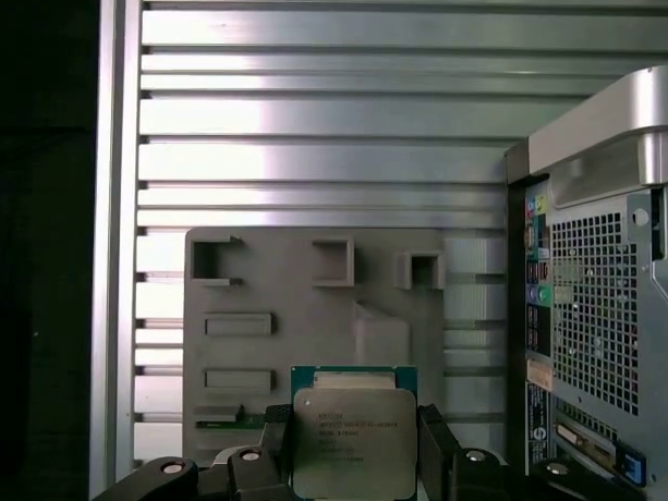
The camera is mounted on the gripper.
What's the depth of the slatted metal table at <307, 96> in this frame?
Options: 0.38 m | 0.20 m
Answer: 0.38 m
the depth at the cpu at <354, 439>?
Options: 0.27 m | 0.15 m
Answer: 0.15 m
The spot at pixel <614, 330> or the grey fixture at <307, 303>, farther from camera?
Options: the grey fixture at <307, 303> | the spot at pixel <614, 330>
Answer: the grey fixture at <307, 303>
